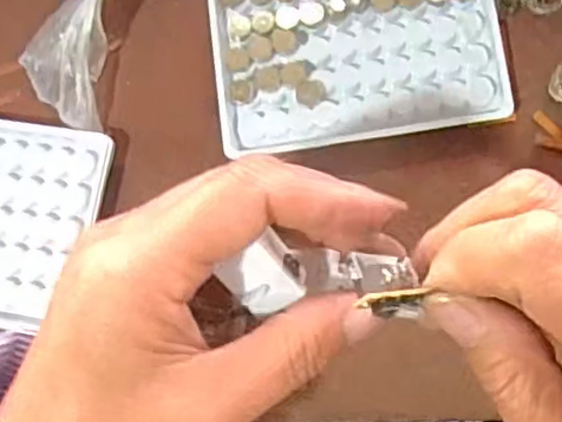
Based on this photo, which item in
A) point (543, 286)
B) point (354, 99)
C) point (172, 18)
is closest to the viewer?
point (543, 286)

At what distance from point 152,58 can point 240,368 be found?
20.8 centimetres

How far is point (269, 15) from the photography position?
0.351 m

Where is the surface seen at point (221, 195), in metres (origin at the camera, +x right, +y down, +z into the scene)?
(-0.016, -0.004, 0.199)

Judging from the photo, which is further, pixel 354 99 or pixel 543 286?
pixel 354 99

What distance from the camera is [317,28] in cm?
34.7

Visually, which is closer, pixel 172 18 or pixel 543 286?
pixel 543 286

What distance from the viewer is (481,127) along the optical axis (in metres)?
0.323

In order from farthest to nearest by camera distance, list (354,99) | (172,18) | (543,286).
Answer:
(172,18) → (354,99) → (543,286)

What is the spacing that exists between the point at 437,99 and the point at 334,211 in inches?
5.38

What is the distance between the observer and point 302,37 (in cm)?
34.6

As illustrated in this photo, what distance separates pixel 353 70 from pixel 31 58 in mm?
156

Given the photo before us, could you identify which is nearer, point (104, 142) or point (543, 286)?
point (543, 286)

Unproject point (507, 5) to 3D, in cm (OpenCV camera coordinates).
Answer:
(10.4, -9.4, 33.4)

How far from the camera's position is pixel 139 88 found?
363 millimetres

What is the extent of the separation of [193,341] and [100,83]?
7.85 inches

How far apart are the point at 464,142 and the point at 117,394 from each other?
199 millimetres

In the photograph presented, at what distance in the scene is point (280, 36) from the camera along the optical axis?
0.346 meters

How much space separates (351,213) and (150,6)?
20.6 cm

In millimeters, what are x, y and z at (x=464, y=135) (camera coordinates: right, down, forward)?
(83, -34, 325)

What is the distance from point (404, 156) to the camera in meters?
0.325

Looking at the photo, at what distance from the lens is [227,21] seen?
358 millimetres

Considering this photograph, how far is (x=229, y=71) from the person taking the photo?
0.347 metres
